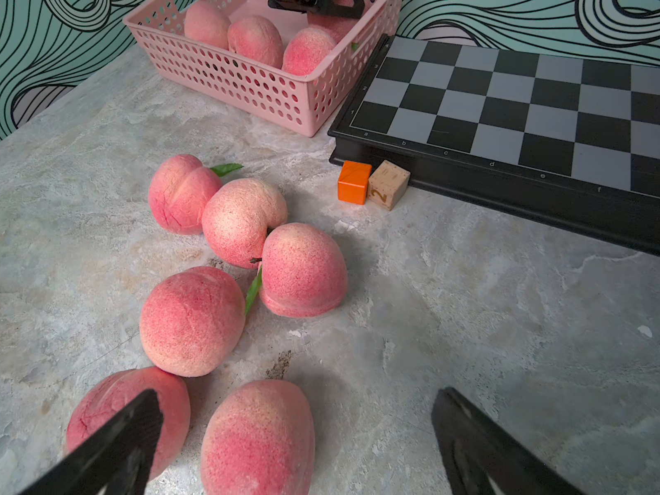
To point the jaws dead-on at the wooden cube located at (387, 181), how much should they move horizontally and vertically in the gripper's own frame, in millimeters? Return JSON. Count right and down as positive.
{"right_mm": 91, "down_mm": -18}
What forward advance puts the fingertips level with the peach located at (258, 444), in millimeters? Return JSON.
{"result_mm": 37}
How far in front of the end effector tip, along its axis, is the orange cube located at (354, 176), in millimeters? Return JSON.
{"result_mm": 219}
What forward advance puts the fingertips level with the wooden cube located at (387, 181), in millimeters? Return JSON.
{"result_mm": 207}
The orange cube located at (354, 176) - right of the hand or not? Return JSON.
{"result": true}
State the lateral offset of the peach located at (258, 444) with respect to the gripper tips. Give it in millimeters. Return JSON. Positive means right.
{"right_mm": -21}
